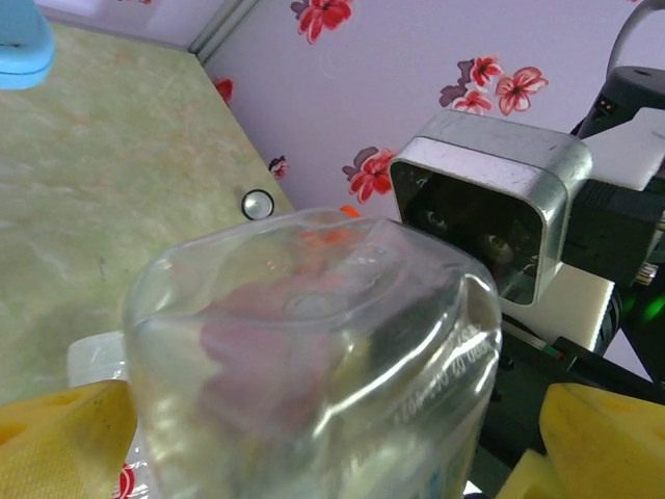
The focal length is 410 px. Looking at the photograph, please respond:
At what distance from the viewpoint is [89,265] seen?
1.202ft

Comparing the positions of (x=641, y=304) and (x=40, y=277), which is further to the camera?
(x=40, y=277)

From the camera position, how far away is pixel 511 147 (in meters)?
0.09

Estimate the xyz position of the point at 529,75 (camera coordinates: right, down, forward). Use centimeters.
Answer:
(27.8, -24.5, 57.1)

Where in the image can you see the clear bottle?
(312,352)

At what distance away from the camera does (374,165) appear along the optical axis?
68.7 cm

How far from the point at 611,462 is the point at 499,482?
93mm

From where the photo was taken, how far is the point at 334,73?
0.67m

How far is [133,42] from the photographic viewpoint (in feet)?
1.89

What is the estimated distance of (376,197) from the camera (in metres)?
0.70

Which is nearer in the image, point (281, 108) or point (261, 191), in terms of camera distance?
point (261, 191)

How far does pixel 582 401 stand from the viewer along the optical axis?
0.07 meters

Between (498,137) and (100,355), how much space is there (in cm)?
29.1

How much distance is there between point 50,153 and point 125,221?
0.301 feet

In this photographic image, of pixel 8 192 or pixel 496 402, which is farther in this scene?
pixel 8 192

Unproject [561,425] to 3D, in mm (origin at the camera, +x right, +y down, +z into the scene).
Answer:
(44, 34, 78)

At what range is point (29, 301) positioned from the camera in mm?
315

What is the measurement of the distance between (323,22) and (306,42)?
1.64 inches
